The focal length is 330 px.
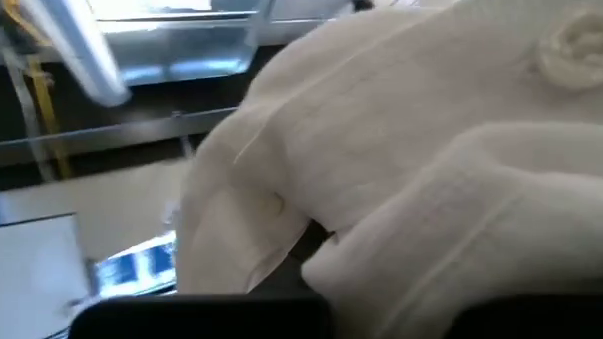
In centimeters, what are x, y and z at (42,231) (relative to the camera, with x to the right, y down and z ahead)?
(-204.4, 49.1, 260.8)

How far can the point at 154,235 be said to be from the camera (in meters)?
2.926

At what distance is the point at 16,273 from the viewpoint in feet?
7.955

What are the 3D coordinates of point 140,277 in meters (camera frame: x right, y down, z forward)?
(-1.532, 1.030, 3.119)

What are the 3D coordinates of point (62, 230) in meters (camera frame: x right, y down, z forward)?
(-1.991, 0.509, 2.747)

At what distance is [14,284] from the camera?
2.404 m

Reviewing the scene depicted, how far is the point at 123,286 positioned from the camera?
3054 millimetres

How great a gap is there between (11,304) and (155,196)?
119.5 centimetres

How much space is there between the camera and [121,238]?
284.7 centimetres

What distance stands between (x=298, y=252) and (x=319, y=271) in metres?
0.011

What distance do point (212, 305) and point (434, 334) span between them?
0.105 ft

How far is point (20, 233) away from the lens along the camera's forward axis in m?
2.476

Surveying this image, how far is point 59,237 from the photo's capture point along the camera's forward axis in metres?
2.718

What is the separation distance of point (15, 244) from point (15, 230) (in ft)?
0.335

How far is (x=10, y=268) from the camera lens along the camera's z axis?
239.1 centimetres

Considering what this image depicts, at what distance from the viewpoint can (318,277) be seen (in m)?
0.064
